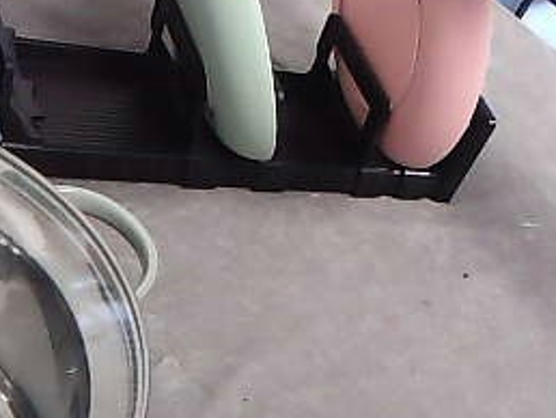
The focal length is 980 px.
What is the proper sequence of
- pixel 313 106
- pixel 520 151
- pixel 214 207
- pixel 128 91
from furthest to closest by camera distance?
pixel 520 151, pixel 313 106, pixel 128 91, pixel 214 207

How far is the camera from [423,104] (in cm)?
65.7

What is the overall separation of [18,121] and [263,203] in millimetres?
167

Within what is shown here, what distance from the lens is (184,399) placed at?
1.733ft

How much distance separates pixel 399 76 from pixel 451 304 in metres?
0.159

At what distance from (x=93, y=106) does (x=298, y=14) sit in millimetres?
277

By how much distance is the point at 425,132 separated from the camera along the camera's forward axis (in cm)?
67.3

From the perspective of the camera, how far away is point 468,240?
2.383ft

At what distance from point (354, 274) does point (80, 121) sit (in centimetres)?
20.4

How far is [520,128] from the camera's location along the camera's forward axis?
0.879m

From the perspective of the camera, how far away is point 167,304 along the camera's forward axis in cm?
57.8

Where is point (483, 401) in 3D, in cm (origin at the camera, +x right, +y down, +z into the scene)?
(13.0, 12.2, 60.5)

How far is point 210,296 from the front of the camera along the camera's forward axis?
594mm

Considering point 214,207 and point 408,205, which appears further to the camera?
point 408,205

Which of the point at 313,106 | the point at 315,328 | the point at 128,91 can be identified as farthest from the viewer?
the point at 313,106

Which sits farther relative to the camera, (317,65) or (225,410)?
(317,65)

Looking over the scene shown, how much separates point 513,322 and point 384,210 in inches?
4.95

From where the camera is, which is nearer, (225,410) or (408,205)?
(225,410)

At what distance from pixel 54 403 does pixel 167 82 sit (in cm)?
34.2

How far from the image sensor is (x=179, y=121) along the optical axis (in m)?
0.681

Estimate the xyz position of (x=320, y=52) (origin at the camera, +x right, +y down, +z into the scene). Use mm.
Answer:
(33, -119, 768)

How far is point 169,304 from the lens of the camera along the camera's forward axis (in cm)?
57.8

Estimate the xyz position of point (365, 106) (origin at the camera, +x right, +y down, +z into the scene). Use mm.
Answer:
(63, -73, 713)
